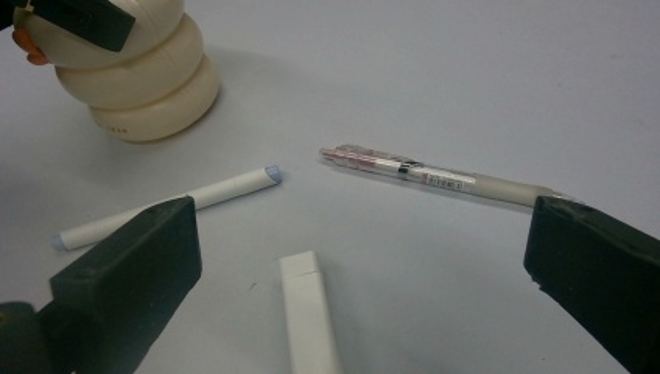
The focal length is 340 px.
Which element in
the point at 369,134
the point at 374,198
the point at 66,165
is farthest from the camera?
the point at 66,165

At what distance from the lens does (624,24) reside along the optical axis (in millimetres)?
262

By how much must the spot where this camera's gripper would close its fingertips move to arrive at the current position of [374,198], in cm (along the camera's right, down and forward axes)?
(1.8, 0.1, 8.8)

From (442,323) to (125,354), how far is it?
0.435 feet

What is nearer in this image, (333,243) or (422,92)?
(333,243)

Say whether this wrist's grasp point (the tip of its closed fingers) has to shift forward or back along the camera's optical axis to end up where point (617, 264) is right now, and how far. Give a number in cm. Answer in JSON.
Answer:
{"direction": "back", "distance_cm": 4.9}

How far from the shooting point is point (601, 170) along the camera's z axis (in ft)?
0.618

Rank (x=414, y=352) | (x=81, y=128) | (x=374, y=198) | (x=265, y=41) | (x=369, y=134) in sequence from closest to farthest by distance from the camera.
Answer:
(x=414, y=352) → (x=374, y=198) → (x=369, y=134) → (x=81, y=128) → (x=265, y=41)

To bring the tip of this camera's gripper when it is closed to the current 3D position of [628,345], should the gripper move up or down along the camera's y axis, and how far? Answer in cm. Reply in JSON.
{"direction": "down", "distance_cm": 2.4}

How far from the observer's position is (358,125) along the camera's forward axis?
0.239 metres

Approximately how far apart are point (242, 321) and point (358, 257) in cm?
6.7

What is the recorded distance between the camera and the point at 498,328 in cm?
14.9

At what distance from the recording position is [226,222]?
20.7 cm

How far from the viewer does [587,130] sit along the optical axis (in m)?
0.206

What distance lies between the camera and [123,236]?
0.067 metres

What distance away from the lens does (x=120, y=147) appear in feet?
0.875

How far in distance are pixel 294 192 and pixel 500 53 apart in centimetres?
19.5

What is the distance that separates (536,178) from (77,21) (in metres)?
0.261

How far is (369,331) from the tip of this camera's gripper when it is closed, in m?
0.076

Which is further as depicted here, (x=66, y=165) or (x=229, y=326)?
(x=66, y=165)

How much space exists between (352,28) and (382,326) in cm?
26.8

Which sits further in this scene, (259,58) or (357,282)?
(259,58)

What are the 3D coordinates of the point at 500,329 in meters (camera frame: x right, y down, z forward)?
(0.076, 0.063, 0.148)

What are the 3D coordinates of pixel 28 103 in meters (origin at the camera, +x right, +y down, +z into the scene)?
(-0.292, -0.080, 0.327)

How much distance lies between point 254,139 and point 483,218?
0.528ft

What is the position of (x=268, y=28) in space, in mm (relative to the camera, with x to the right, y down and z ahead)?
(-62, -161, 345)

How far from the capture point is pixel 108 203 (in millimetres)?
232
